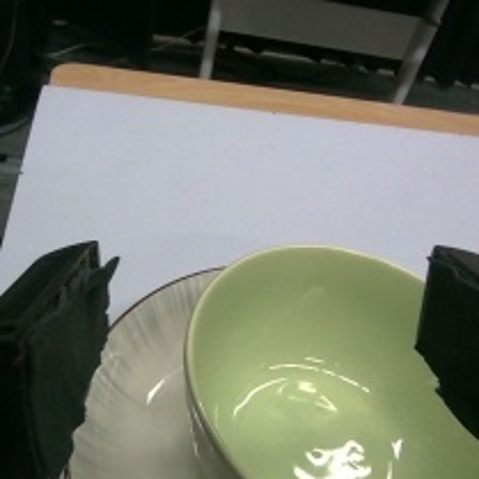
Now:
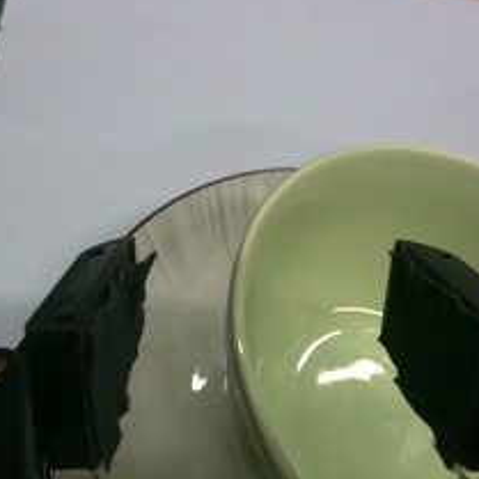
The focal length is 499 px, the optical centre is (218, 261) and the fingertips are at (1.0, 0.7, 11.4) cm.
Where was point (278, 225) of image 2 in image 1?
[232, 284]
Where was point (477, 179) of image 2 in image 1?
[377, 271]
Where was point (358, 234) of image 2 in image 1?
[299, 300]
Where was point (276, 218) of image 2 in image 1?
[231, 279]
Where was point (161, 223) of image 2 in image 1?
[144, 309]
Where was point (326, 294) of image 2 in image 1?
[269, 352]
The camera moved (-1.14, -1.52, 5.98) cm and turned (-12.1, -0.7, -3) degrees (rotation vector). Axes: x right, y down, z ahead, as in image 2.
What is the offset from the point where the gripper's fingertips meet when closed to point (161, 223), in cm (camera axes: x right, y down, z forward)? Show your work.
In image 1: (144, 309)
Lens distortion: small
Corrected for the turn = (144, 309) rotated by (12.1, 0.7, 3) degrees = (150, 199)
Parallax in y = 199 - 223 = -24 px
Pixels from centre = 199 - 261 = -62 px
Depth = (focal length · move down - pixels from centre · move ahead) / parallax = (499 · (-1.52) - (-62) · 5.98) / (-24) = (-758.48 - (-370.76)) / (-24) = -387.72 / (-24) = 16.2 cm
Right of the camera = (x - centre x) · depth / focal length = (161 - 218) · 16.2 / 499 = -1.9 cm
Down from the camera = (y - centre y) · depth / focal length = (223 - 261) · 16.2 / 499 = -1.2 cm
Offset = (right, down, depth) - fingertips = (-1.9, -1.2, 16.2) - (1.0, 0.7, 11.4) = (-2.9, -1.9, 4.8) cm
Between the fingers? no
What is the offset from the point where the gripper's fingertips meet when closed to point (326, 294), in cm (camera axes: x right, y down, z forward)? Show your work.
In image 1: (269, 352)
Lens distortion: small
Corrected for the turn = (269, 352) rotated by (12.1, 0.7, 3) degrees = (272, 248)
Parallax in x = 272 - 326 = -54 px
Pixels from centre = 272 - 218 = 54 px
Depth = (focal length · move right - pixels from centre · move ahead) / parallax = (499 · (-1.14) - 54 · 5.98) / (-54) = (-568.86 - 322.92) / (-54) = -891.78 / (-54) = 16.5 cm
Right of the camera = (x - centre x) · depth / focal length = (326 - 218) · 16.5 / 499 = 3.6 cm
Down from the camera = (y - centre y) · depth / focal length = (294 - 261) · 16.5 / 499 = 1.1 cm
Offset = (right, down, depth) - fingertips = (3.6, 1.1, 16.5) - (1.0, 0.7, 11.4) = (2.6, 0.4, 5.1) cm
Between the fingers? no
